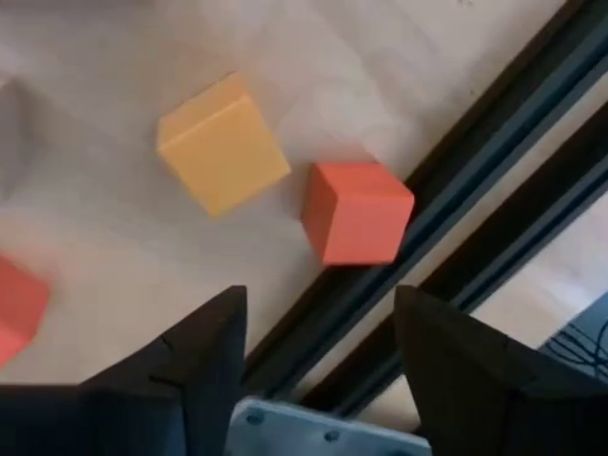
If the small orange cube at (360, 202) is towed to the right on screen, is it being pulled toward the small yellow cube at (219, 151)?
No
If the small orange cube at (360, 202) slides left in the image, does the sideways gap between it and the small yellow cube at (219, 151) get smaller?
Yes
